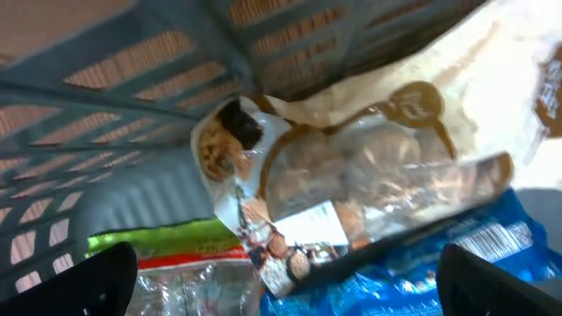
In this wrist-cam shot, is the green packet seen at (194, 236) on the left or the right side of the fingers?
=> Left
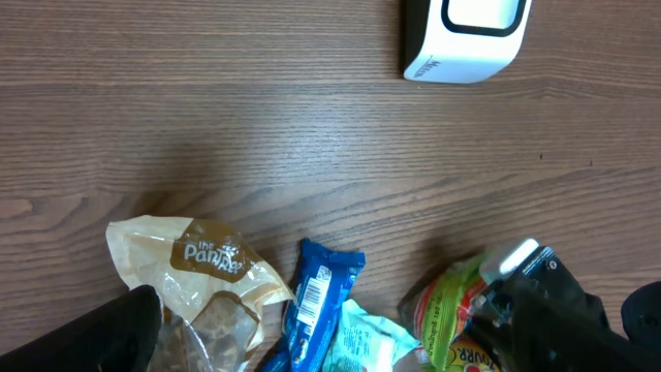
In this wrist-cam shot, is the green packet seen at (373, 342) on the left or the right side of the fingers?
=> Right
